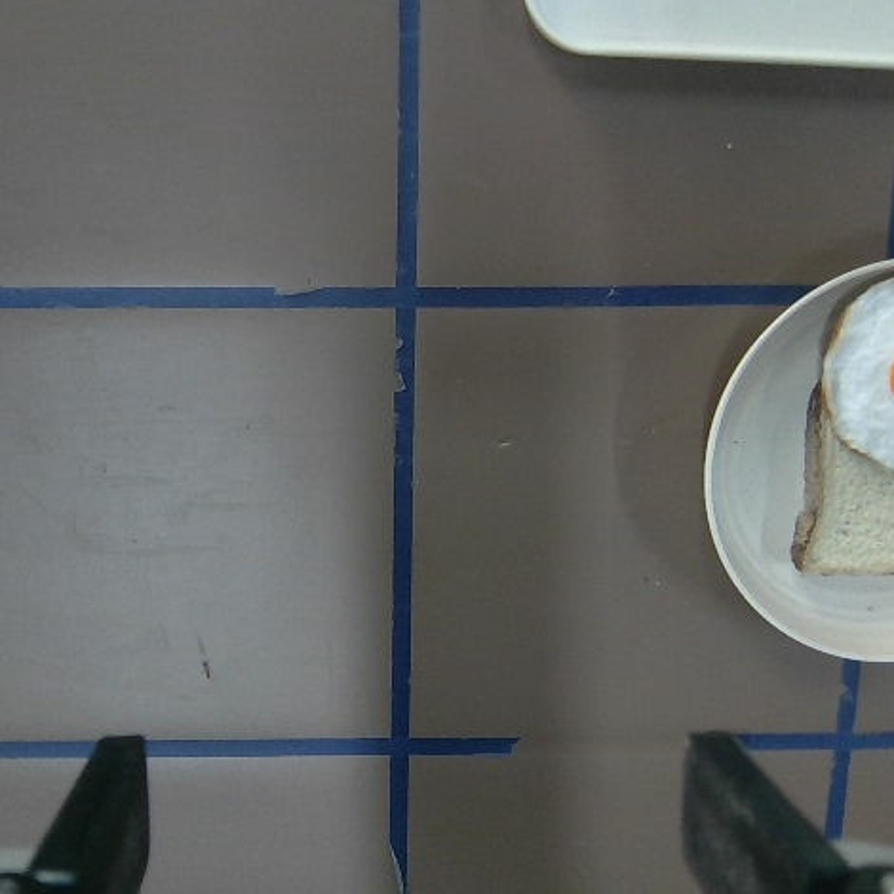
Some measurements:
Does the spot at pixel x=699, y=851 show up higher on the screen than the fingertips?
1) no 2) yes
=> 1) no
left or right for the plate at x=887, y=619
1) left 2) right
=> 2) right
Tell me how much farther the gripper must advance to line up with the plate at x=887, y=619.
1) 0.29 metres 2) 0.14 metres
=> 1) 0.29 metres
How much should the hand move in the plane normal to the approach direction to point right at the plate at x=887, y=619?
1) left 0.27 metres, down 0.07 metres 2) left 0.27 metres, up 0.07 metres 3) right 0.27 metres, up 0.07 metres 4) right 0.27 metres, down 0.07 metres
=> 4) right 0.27 metres, down 0.07 metres
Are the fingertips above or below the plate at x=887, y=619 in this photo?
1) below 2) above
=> 1) below
